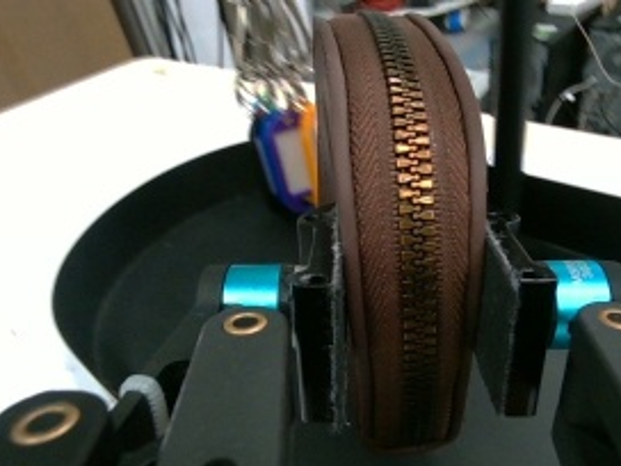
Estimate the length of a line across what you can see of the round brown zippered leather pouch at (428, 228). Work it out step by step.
Real size ~ 2.8 cm
Edges: (338, 234), (484, 225)
Apparent size = sqrt((484 - 338)**2 + (234 - 225)**2) = 146 px
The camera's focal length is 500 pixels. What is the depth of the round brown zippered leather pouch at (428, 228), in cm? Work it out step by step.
Depth = focal length * real size / apparent size = 500 * 2.8 / 146 = 9.6 cm
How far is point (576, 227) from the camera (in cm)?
18.9
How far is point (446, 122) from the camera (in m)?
0.09
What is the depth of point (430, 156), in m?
0.09
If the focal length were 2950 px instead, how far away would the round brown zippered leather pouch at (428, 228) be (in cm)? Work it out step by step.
Depth = focal length * real size / apparent size = 2950 * 2.8 / 146 = 56.6 cm
